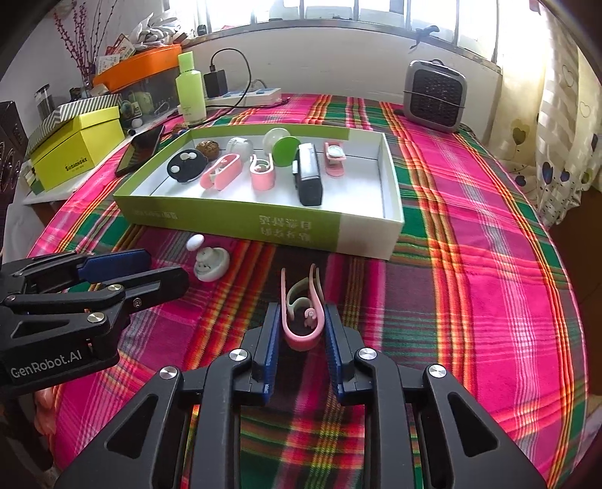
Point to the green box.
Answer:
(233,219)

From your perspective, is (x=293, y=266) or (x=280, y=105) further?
(x=280, y=105)

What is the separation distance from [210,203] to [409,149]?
0.862 feet

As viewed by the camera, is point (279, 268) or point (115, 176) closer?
point (279, 268)

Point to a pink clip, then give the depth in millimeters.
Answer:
(301, 343), 104 millimeters

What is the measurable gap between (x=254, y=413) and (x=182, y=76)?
19.39 inches

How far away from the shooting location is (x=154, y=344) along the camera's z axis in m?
0.117

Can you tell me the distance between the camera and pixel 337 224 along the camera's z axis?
0.135 metres

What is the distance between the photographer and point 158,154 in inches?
8.20

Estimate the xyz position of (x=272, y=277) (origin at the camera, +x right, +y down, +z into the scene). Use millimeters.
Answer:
(-17, 16, 148)

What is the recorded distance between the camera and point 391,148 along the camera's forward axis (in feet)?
0.866

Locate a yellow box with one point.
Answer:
(75, 147)

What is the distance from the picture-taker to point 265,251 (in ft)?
0.528

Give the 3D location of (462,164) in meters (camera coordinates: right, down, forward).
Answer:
(0.236, -0.127, 0.254)

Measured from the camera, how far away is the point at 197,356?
0.374ft

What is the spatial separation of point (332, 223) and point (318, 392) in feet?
0.311

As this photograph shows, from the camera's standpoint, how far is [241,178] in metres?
0.219

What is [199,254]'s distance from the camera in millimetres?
138

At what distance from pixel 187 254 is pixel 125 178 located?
0.224 meters

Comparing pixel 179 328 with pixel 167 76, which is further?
pixel 167 76
